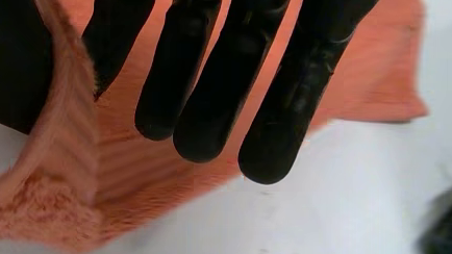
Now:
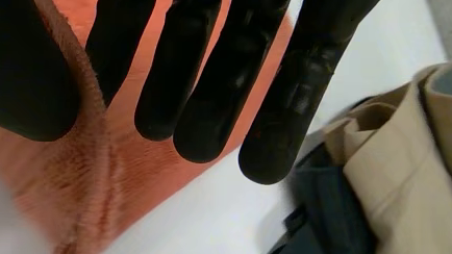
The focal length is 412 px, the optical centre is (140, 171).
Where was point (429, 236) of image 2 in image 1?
out of view
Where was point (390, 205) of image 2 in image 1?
out of view
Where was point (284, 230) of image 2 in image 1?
out of view
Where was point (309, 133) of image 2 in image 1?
[441, 192]
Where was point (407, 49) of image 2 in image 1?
out of view
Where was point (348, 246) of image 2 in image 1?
out of view
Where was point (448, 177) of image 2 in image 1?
out of view
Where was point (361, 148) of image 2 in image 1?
out of view
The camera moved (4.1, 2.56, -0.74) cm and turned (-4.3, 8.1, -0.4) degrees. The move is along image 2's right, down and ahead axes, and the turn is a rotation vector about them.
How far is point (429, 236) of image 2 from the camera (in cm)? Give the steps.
Match in image 1: out of view, so can't triangulate
Depth by eye ≈ 25.0 cm
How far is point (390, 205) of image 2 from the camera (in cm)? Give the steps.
Match in image 1: out of view, so can't triangulate
Depth by eye ≈ 25.2 cm
